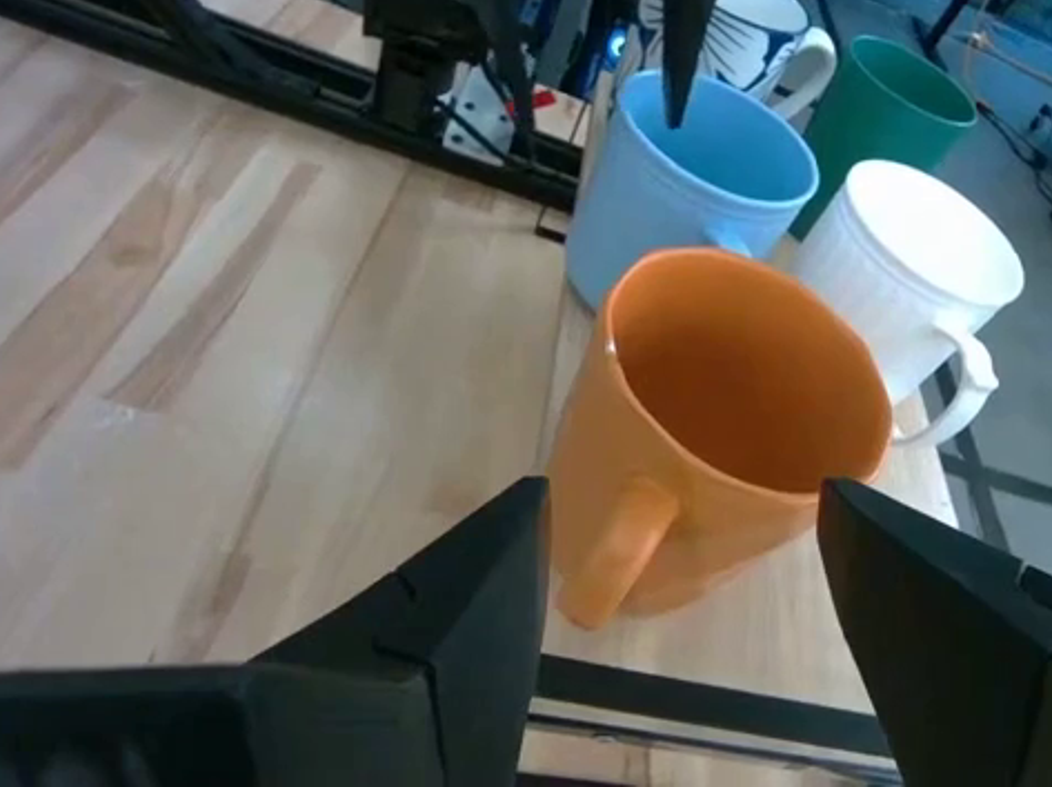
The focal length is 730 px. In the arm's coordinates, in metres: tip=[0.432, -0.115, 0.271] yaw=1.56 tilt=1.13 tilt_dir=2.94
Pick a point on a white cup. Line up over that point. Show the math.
White cup: at (908, 261)
Spot straight below the gripper: below the image
Error right in the image ≈ 0.117 m
Error up in the image ≈ 0.162 m
Image right, in the arm's axes = (cos(yaw), sin(yaw)) = (cos(1.56), sin(1.56)) = (0.011, 1.000)
Image up, in the arm's axes = (-sin(yaw), cos(yaw)) = (-1.000, 0.011)
Move = error right · image right + error up · image up = 0.117 · (0.011, 1.000) + 0.162 · (-1.000, 0.011) = (-0.161, 0.119) m
New position = tip + move = (0.432, -0.115) + (-0.161, 0.119) = (0.271, 0.004) m
Length of the move = √((-0.161)² + 0.119²) = 0.200 m
Lined up to begin with (within 0.02 m)? 0.200 ≥ 0.02, so no
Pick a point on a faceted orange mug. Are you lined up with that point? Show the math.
Faceted orange mug: at (730, 405)
Spot straight below the gripper: below the image
Error right in the image ≈ 0.054 m
Error up in the image ≈ 0.099 m
Image right, in the arm's axes = (cos(yaw), sin(yaw)) = (cos(1.56), sin(1.56)) = (0.011, 1.000)
Image up, in the arm's axes = (-sin(yaw), cos(yaw)) = (-1.000, 0.011)
Move = error right · image right + error up · image up = 0.054 · (0.011, 1.000) + 0.099 · (-1.000, 0.011) = (-0.098, 0.055) m
New position = tip + move = (0.432, -0.115) + (-0.098, 0.055) = (0.334, -0.060) m
Length of the move = √((-0.098)² + 0.055²) = 0.112 m
Lined up (within 0.02 m)? 0.112 ≥ 0.02, so no
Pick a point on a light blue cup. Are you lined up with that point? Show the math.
Light blue cup: at (661, 172)
Spot straight below the gripper: below the image
Error right in the image ≈ 0.016 m
Error up in the image ≈ 0.169 m
Image right, in the arm's axes = (cos(yaw), sin(yaw)) = (cos(1.56), sin(1.56)) = (0.011, 1.000)
Image up, in the arm's axes = (-sin(yaw), cos(yaw)) = (-1.000, 0.011)
Move = error right · image right + error up · image up = 0.016 · (0.011, 1.000) + 0.169 · (-1.000, 0.011) = (-0.169, 0.018) m
New position = tip + move = (0.432, -0.115) + (-0.169, 0.018) = (0.263, -0.097) m
Length of the move = √((-0.169)² + 0.018²) = 0.170 m
Lined up (within 0.02 m)? 0.170 ≥ 0.02, so no
